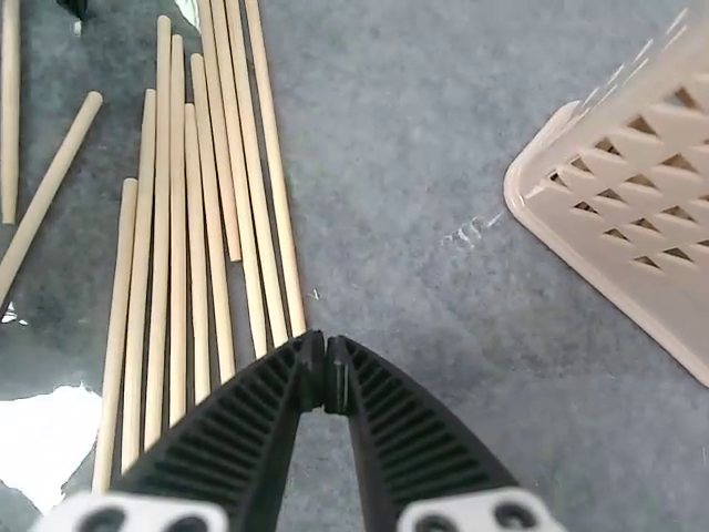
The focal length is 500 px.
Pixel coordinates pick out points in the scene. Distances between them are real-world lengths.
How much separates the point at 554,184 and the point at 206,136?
0.142 metres

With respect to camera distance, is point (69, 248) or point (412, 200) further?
point (412, 200)

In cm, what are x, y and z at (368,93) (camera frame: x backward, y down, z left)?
(-22.8, -7.9, -0.2)

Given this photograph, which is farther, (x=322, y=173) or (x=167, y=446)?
(x=322, y=173)

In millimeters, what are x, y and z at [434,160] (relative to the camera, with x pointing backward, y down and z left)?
(-228, -49, -32)

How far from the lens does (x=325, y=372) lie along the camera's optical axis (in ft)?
0.401

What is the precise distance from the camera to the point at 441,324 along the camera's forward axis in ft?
0.700

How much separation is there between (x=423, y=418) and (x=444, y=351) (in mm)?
115

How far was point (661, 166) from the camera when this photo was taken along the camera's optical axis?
0.152m

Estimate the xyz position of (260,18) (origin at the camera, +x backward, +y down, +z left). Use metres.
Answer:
(-0.225, -0.112, 0.047)

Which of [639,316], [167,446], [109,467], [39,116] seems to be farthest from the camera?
[639,316]

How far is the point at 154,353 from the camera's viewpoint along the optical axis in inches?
7.39

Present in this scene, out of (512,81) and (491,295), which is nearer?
(491,295)

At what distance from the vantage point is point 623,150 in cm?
15.8

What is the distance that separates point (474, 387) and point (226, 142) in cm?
14.6

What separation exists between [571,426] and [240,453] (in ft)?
0.559

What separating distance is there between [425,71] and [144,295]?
15.9 centimetres

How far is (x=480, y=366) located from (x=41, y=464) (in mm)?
170

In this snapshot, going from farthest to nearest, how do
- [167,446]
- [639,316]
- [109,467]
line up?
[639,316], [109,467], [167,446]

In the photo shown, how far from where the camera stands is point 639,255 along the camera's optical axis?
0.632ft

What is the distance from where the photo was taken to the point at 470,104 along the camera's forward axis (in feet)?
0.775

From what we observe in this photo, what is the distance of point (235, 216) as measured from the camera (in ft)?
0.667

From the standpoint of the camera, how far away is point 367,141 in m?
0.223
